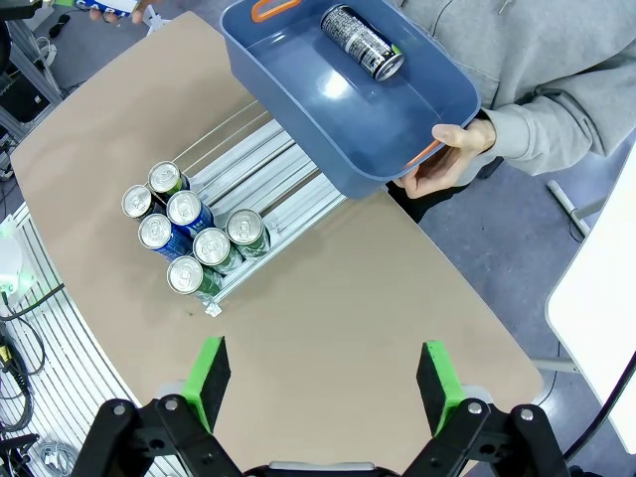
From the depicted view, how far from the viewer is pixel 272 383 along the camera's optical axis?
1.877 feet

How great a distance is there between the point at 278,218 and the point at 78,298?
42.6cm

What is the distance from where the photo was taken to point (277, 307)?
0.598 metres

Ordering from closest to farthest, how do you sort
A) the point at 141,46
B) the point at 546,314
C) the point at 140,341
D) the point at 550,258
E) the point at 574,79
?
the point at 574,79 < the point at 140,341 < the point at 546,314 < the point at 141,46 < the point at 550,258

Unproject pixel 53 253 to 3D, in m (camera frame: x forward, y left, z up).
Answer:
(0.595, 0.546, -0.013)

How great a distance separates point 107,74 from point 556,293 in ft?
3.698

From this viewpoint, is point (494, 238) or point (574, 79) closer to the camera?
point (574, 79)

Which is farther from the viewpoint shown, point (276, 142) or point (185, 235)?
point (276, 142)

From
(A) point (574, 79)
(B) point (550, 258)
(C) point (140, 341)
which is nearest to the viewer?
(A) point (574, 79)

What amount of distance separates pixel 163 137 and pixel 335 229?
39.1cm

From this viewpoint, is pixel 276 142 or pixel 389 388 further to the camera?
pixel 276 142

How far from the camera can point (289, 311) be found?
598mm

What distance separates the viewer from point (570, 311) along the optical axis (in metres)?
0.627

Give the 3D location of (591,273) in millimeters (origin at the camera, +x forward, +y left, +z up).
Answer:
(646, -619, -60)

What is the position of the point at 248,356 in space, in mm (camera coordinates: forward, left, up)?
(579, 118, -184)

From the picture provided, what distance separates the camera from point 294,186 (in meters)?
0.640

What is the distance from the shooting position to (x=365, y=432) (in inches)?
22.05

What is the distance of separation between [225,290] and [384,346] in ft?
0.940

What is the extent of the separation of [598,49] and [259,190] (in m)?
0.591

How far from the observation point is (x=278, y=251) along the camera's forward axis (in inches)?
24.06

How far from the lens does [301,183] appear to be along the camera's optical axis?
2.113 feet

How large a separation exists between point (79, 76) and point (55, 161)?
1.550 metres

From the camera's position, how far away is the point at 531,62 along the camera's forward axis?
1.267 feet
